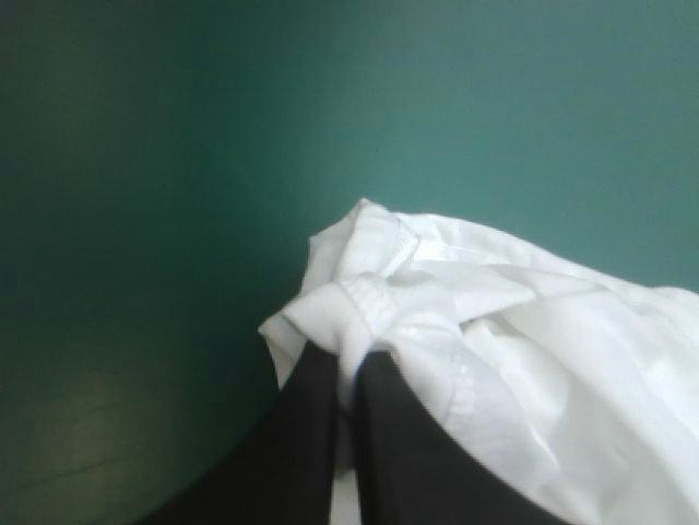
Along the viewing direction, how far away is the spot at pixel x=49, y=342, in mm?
Approximately 205 mm.

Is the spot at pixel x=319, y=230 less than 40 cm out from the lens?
Yep

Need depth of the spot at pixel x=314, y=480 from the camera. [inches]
Depth: 2.7 in.

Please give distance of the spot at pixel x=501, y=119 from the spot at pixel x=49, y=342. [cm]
approx 19.7 cm

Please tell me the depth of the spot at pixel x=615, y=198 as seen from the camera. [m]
About 0.217 m from the camera.

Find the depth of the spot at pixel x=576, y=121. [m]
About 0.222 m from the camera.

